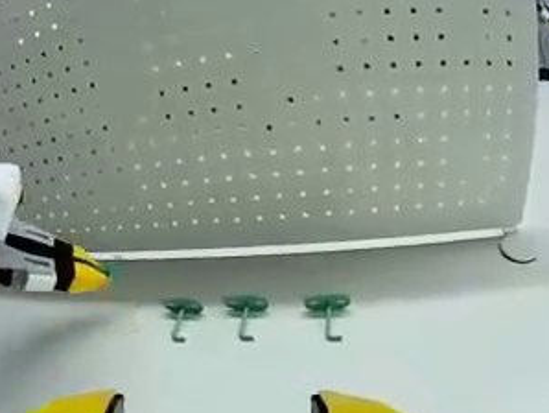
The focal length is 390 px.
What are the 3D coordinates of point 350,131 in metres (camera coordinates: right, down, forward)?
(0.077, -0.073, 0.378)

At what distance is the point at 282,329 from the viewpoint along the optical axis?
350 millimetres

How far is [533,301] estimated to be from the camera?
1.052 feet

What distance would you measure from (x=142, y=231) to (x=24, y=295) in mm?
191

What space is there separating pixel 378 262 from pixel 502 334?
161 mm

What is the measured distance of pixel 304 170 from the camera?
0.403 metres

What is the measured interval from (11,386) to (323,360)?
308 mm

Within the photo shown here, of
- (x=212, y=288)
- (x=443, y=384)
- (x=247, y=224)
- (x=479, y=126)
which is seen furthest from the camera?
(x=247, y=224)

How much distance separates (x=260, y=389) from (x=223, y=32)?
0.316 meters

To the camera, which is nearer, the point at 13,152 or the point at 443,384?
the point at 443,384

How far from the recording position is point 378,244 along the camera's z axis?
1.444 ft

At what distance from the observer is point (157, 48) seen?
1.142 ft

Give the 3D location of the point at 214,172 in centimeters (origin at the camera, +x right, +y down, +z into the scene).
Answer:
(-6.3, -3.6, 41.2)

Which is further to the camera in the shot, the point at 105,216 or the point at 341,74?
the point at 105,216

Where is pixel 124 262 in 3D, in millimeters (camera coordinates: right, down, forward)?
(-194, 74, 478)

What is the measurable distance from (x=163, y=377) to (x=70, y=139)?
11.24 inches

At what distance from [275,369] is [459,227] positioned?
266mm

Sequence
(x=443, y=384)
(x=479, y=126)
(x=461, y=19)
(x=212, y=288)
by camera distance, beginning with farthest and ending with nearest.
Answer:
(x=212, y=288), (x=479, y=126), (x=461, y=19), (x=443, y=384)

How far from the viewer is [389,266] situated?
407 mm

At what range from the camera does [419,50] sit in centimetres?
33.1

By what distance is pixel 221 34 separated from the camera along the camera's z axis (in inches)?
13.34

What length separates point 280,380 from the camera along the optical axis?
0.299 meters
